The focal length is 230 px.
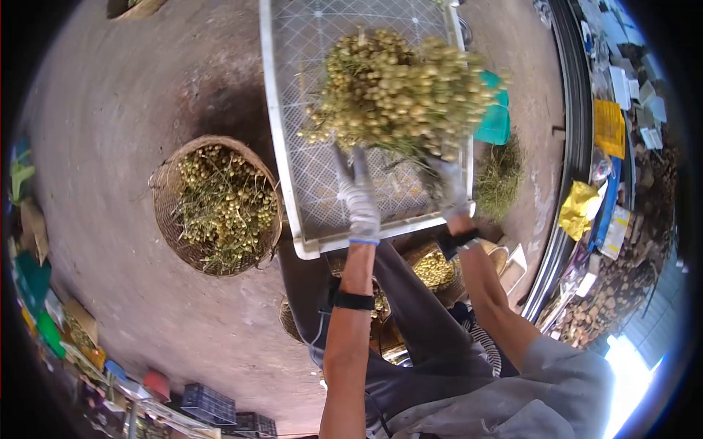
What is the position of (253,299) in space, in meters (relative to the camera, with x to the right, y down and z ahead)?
(-0.499, 0.438, 1.030)

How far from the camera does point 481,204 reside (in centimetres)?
113.0

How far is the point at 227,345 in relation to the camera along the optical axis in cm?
109.2

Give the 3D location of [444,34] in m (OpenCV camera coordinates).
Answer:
(0.301, -0.574, 0.493)

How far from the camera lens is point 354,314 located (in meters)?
0.31

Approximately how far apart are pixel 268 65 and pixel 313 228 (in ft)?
1.48

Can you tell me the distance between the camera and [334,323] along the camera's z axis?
0.31 metres

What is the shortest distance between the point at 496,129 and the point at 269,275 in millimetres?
1291

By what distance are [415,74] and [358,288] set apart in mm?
359

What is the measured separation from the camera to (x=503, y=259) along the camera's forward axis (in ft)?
3.96

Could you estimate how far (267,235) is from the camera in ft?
2.64

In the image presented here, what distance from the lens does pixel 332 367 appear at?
0.27 meters

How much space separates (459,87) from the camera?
12.31 inches

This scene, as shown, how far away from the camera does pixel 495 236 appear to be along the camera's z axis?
1312 millimetres

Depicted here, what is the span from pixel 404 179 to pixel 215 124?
0.74 metres

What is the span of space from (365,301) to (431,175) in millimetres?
260

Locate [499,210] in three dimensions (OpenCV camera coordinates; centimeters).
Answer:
(87.8, -2.5, 110.6)

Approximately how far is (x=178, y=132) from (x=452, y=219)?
1025mm

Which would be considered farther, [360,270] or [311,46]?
[311,46]
